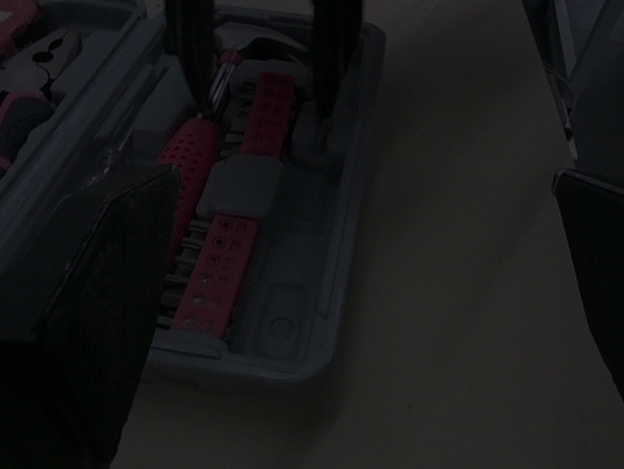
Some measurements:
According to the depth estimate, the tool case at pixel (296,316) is 17.6 cm from the camera.
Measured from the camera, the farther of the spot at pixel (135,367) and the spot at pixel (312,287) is the spot at pixel (312,287).
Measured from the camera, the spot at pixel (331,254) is 18.2 cm away.
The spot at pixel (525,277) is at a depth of 19.2 cm.
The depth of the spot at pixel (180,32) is 21.2 cm.
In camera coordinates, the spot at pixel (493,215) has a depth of 21.4 cm.
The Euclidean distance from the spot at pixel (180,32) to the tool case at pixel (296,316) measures 12.3 cm.
